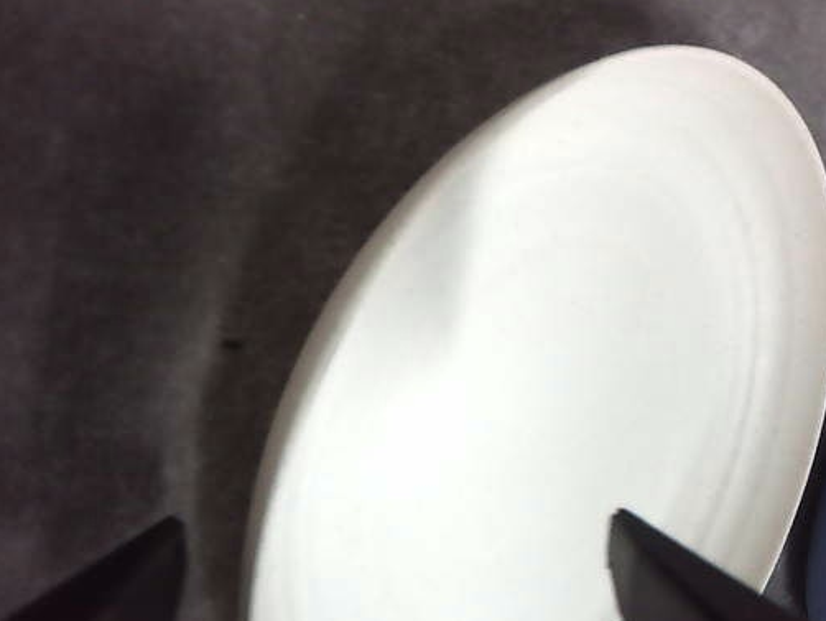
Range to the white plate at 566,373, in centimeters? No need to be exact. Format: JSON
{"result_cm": 20}

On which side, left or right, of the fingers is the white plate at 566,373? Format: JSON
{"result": "right"}

